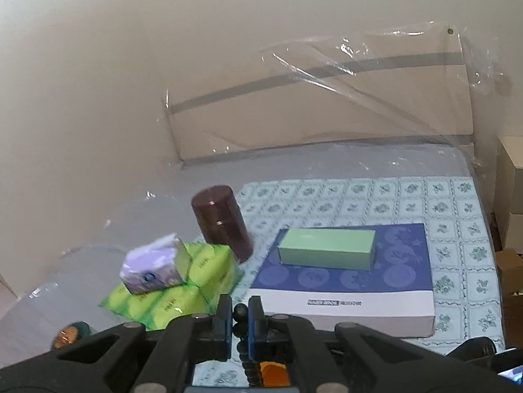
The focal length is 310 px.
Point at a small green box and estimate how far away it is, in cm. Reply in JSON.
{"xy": [315, 247], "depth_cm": 57.4}
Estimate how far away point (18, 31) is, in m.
0.88
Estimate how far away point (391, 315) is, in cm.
43.0
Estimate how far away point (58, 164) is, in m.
1.16
